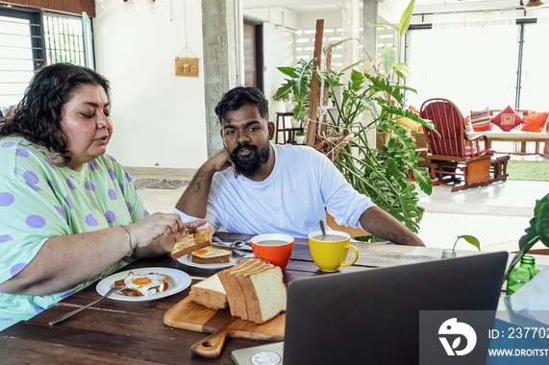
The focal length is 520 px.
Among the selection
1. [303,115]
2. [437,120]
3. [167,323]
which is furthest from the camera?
[437,120]

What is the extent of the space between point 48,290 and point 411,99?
12.6m

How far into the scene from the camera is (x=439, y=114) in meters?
7.04

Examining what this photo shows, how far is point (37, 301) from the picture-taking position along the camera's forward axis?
1326 millimetres

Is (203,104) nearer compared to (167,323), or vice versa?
(167,323)

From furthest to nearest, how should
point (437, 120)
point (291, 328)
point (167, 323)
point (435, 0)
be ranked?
point (435, 0) → point (437, 120) → point (167, 323) → point (291, 328)

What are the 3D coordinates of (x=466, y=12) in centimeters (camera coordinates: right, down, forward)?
(439, -387, 1206)

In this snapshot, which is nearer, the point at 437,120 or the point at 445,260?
the point at 445,260

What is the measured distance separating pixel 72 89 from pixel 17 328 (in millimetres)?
748

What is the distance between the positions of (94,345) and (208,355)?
23 centimetres

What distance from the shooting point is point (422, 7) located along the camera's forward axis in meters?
11.8

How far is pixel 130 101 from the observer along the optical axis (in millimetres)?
8492

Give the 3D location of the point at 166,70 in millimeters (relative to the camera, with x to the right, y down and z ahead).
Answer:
(-1700, -1765, 8233)

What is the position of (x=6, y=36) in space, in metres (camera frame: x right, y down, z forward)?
(-3.70, -2.02, 7.18)

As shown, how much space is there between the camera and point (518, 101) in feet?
40.3

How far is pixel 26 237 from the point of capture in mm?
1226

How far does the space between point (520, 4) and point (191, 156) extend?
26.3 ft

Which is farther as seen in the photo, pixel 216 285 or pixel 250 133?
pixel 250 133

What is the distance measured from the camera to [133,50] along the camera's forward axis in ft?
27.3

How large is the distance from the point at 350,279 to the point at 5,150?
3.67ft

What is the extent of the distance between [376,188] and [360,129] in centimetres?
58

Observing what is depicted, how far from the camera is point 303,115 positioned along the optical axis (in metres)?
3.65

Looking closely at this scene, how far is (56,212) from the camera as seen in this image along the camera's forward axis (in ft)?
4.38
